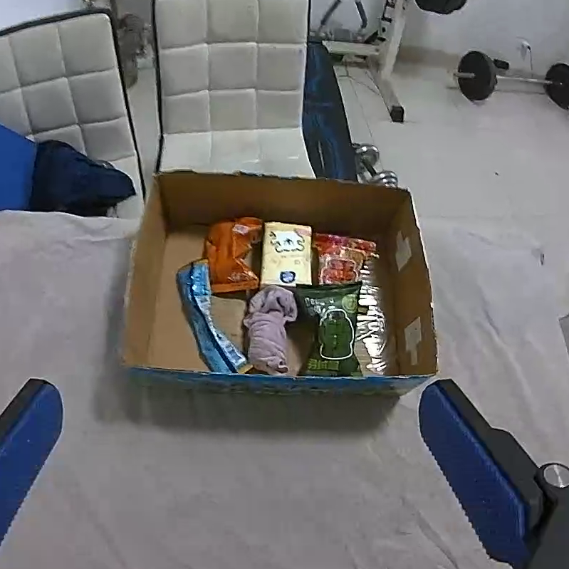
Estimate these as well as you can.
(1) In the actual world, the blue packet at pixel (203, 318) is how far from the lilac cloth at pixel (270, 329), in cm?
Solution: 9.1 cm
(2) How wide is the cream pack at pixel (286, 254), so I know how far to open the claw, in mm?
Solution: 67 mm
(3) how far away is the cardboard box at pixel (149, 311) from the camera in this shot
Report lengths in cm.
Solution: 53.8 cm
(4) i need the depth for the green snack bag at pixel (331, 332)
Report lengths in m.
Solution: 0.514 m
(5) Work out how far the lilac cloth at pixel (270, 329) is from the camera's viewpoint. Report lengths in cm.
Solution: 51.2 cm
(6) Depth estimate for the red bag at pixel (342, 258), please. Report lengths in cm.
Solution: 58.0 cm
